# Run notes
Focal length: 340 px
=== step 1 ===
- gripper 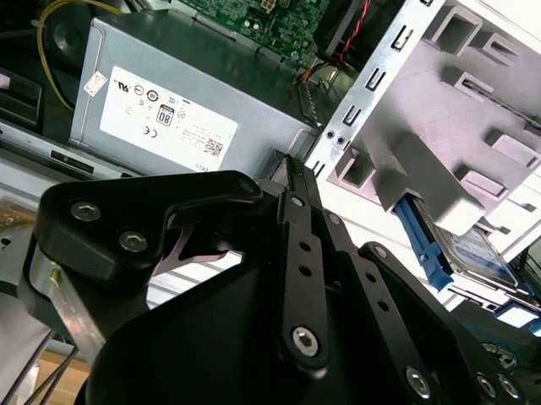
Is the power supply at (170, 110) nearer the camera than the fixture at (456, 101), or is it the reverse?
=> The power supply
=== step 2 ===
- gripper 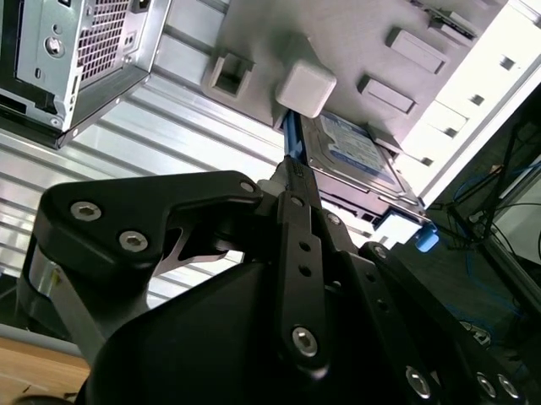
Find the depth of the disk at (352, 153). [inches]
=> About 10.5 in
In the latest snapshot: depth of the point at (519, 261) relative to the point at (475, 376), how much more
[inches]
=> About 51.5 in
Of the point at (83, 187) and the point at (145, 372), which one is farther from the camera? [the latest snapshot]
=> The point at (83, 187)
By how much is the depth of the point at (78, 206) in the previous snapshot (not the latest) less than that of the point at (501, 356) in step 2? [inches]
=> 74.5 in
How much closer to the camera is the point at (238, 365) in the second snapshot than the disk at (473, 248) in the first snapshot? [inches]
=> 10.0 in
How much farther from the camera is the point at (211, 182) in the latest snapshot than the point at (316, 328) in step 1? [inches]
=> 1.6 in
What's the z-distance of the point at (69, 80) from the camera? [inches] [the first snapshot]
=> About 12.7 in
